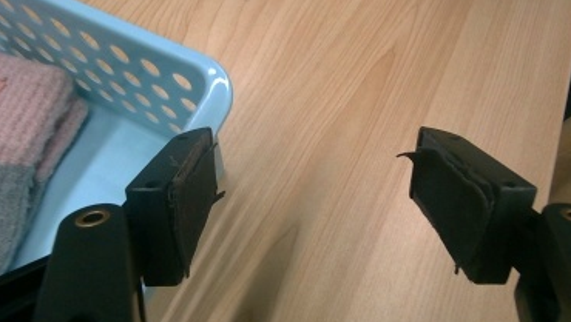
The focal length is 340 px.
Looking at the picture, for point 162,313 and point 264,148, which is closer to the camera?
point 162,313

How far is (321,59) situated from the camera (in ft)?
0.751

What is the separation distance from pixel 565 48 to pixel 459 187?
9.83 inches

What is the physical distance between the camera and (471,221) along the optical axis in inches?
3.00

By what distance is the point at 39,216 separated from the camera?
0.178 m

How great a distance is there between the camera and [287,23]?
9.49 inches

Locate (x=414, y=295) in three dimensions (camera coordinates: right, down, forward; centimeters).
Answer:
(6.6, 6.9, 16.9)

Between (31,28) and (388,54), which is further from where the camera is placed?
(388,54)

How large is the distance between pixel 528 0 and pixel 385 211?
0.225 metres

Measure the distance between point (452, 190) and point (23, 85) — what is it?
0.194 meters

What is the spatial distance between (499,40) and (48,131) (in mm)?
297

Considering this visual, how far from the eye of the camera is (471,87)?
0.736 feet

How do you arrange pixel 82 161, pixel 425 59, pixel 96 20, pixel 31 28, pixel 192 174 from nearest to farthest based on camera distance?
pixel 192 174, pixel 96 20, pixel 31 28, pixel 82 161, pixel 425 59

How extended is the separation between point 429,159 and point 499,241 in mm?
29

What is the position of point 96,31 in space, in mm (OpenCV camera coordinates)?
(-74, -51, 133)

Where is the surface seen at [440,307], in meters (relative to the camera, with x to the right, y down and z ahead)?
(0.079, 0.074, 0.167)

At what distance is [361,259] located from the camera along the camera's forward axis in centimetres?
17.6

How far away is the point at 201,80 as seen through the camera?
126 millimetres

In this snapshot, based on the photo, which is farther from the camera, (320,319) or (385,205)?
(385,205)

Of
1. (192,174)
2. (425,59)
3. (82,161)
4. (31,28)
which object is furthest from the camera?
(425,59)

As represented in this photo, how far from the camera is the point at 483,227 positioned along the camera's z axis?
0.236ft

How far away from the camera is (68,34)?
14.4 centimetres

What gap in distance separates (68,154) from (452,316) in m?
0.225
